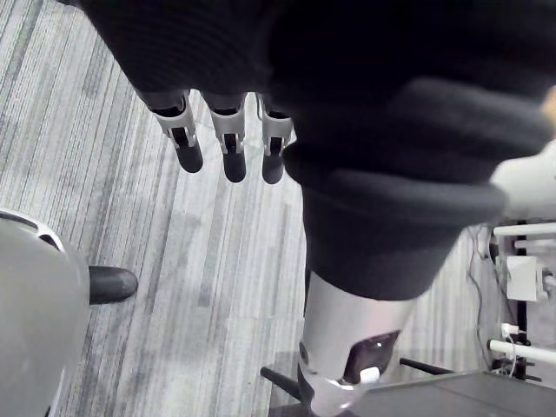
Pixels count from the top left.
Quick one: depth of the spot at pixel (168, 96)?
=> ~9.7 cm
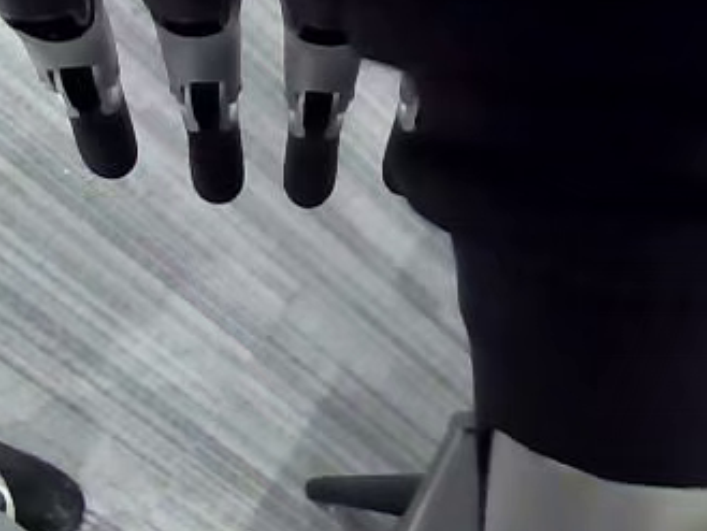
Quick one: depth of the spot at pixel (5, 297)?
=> ~56.1 cm
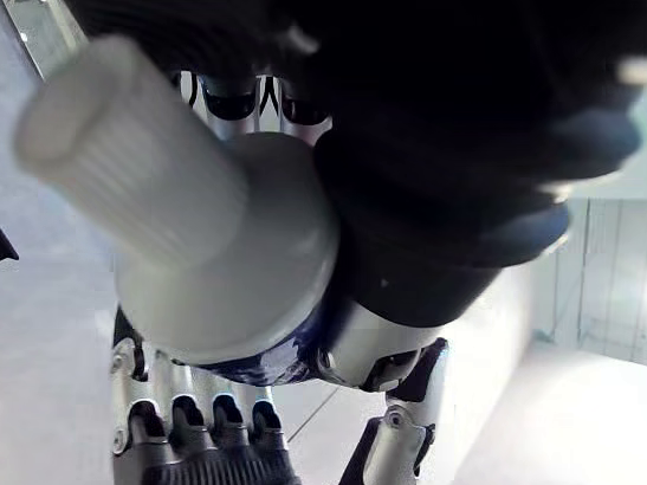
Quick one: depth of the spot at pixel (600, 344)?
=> ~150.7 cm
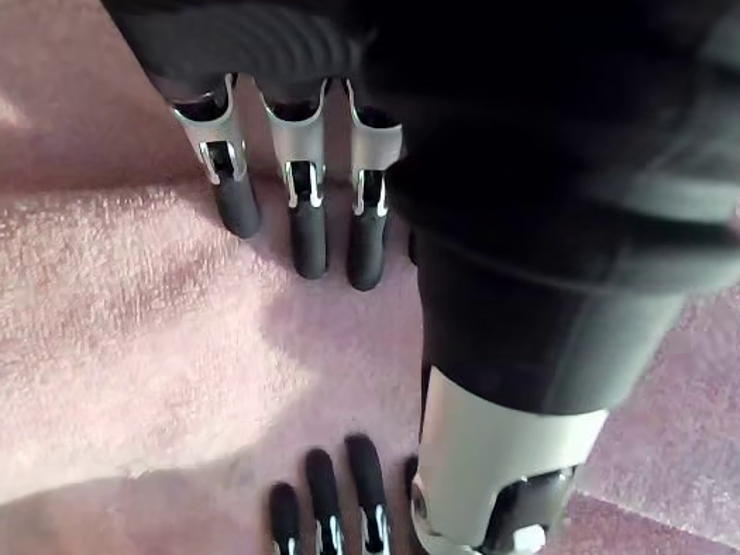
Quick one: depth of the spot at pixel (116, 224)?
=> ~13.0 cm
